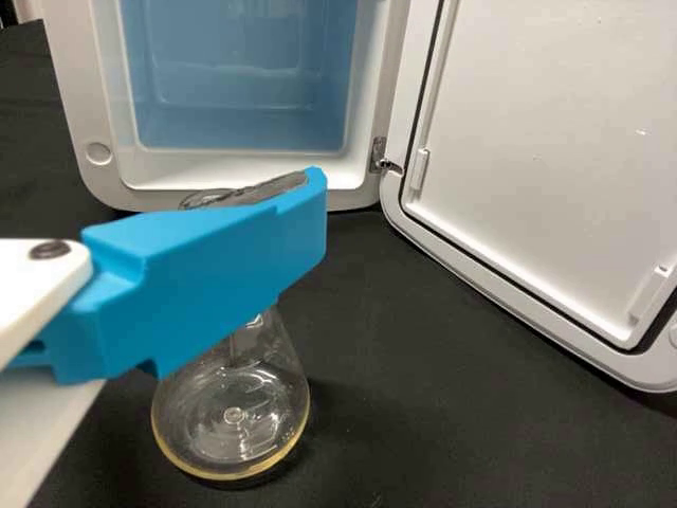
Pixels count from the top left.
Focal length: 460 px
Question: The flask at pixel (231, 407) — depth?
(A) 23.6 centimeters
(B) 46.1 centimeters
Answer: A

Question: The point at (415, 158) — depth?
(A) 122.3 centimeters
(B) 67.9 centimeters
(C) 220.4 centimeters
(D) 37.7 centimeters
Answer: D

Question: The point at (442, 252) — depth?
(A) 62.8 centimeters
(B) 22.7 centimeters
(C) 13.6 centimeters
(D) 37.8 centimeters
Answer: D

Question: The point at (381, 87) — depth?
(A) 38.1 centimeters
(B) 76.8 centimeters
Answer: A

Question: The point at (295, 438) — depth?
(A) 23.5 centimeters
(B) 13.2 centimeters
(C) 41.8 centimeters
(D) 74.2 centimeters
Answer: A

